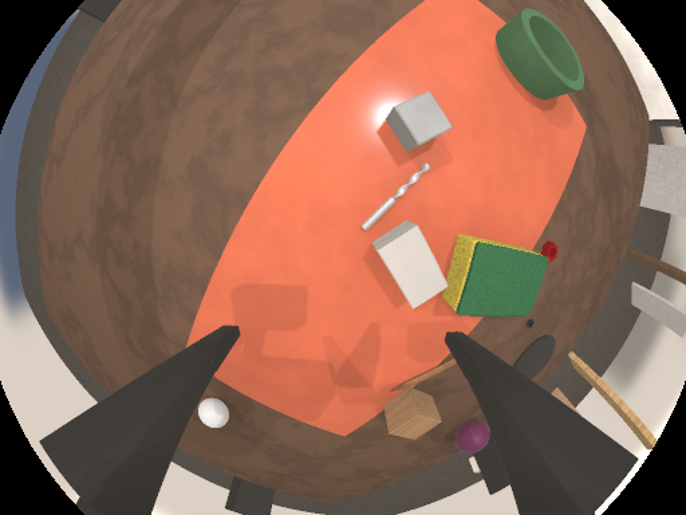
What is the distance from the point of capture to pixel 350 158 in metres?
0.158

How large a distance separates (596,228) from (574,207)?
0.085m

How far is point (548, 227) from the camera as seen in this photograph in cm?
17.3

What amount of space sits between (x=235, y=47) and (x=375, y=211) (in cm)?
19.9

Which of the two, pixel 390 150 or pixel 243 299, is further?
pixel 243 299

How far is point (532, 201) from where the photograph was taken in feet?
0.542

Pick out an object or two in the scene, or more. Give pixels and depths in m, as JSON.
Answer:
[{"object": "pencil", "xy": [425, 374], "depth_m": 0.212}, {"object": "block", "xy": [410, 263], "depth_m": 0.151}, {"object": "nut", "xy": [545, 251], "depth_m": 0.173}, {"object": "ball", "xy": [213, 412], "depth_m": 0.202}, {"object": "sponge", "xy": [493, 278], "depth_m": 0.148}]

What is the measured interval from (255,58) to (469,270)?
0.806 feet

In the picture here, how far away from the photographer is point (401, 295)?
0.189m

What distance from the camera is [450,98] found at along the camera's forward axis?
0.464 feet

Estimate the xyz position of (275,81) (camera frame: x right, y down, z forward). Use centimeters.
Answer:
(-5.4, -14.1, 13.7)

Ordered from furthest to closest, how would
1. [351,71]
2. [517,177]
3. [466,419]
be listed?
[466,419]
[517,177]
[351,71]

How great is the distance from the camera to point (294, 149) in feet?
0.508

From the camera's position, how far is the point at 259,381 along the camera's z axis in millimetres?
219

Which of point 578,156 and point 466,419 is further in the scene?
point 466,419

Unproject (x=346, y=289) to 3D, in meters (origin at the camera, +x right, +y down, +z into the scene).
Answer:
(0.003, 0.026, 0.187)

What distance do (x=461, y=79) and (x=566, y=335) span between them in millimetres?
387

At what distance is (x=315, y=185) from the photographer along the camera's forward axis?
16.3 centimetres
